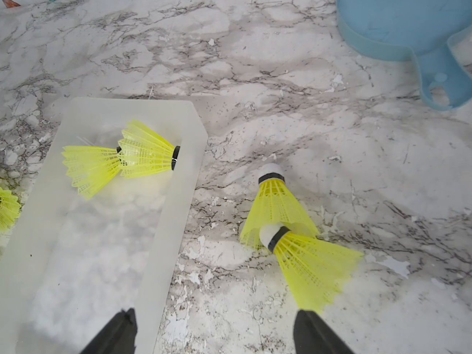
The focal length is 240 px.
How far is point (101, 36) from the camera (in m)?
0.42
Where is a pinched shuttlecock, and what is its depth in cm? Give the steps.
Position in the image: (277, 206)
Edges: (242, 229), (294, 197)
Size in pixels = √((294 − 242)² + (229 − 197)²) = 61 px
Real size ≈ 5.2 cm
Depth = focal length × real size ÷ size in pixels = 240 × 5.2 ÷ 61 = 20.5 cm
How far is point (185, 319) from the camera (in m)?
0.24
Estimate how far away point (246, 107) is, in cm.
29.3
